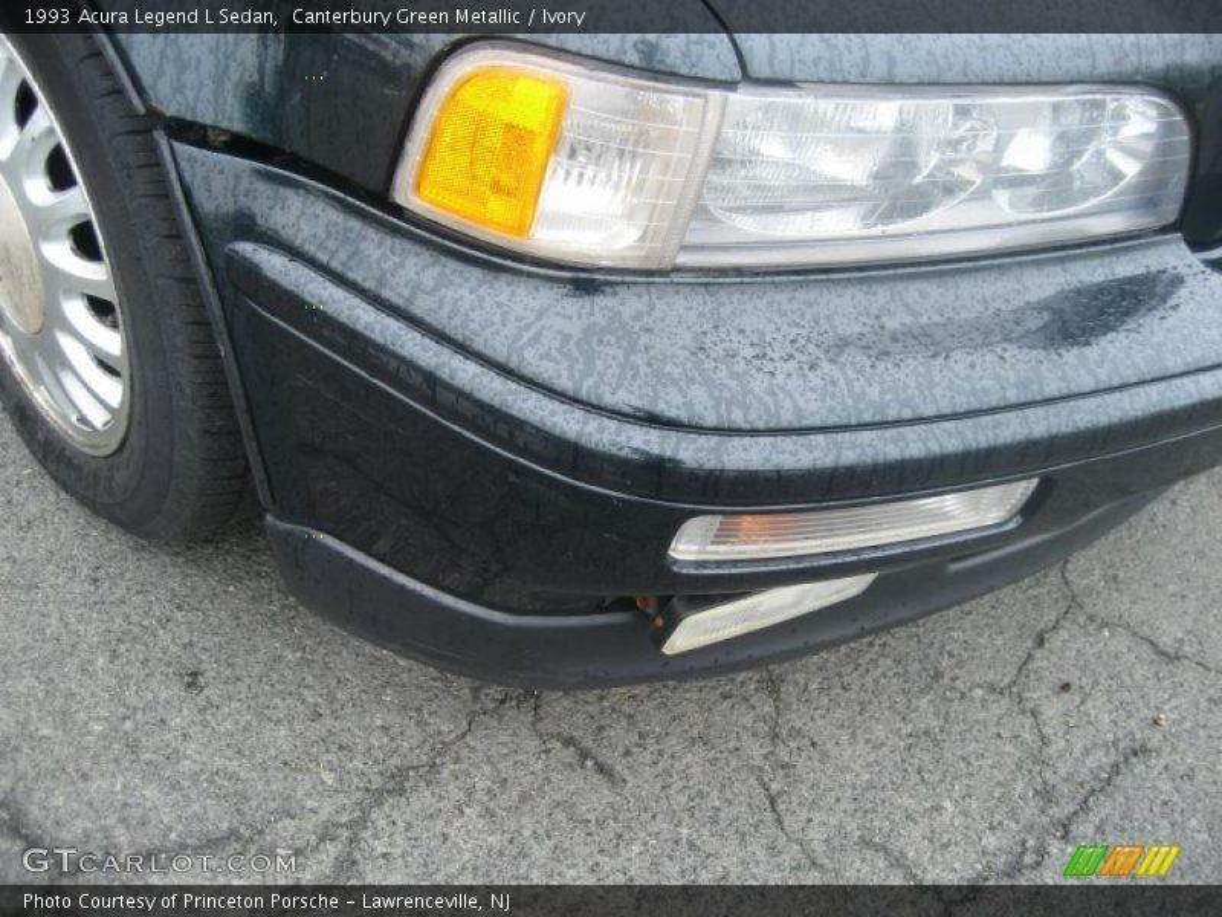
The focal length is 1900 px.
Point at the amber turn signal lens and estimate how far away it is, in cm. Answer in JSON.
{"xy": [494, 147], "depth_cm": 137.8}
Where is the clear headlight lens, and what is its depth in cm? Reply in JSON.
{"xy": [779, 165], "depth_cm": 142.8}
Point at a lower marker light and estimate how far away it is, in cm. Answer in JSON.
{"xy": [848, 524], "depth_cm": 150.6}
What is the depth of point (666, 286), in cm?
140.6
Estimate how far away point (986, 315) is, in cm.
147.5
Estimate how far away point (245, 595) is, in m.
1.818
